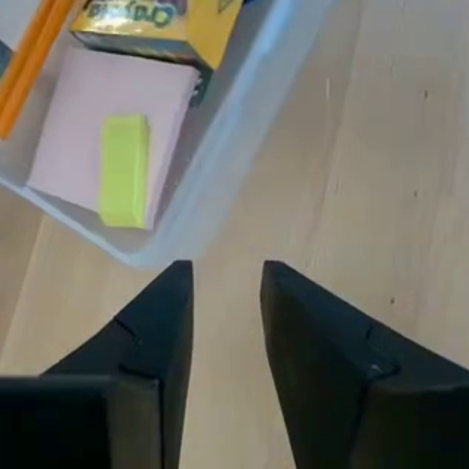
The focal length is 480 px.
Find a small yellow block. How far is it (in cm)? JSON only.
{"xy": [126, 169], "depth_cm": 22.4}
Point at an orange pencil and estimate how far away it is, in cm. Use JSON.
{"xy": [24, 55], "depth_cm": 23.0}
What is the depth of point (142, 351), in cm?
6.8
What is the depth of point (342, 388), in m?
0.063
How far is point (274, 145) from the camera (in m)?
0.229
